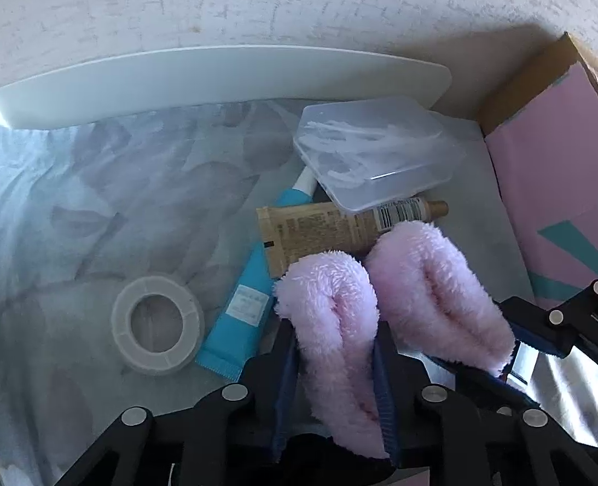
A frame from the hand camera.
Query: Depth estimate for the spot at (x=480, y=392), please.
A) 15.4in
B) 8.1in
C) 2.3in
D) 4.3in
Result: D
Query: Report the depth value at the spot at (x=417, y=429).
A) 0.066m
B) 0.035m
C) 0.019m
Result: A
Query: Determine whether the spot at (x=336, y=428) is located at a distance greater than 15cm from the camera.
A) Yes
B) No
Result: B
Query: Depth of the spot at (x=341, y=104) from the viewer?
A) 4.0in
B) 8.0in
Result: B
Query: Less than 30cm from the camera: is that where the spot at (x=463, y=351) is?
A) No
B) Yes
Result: B
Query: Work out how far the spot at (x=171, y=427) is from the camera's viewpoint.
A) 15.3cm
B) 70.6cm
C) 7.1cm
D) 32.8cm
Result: C
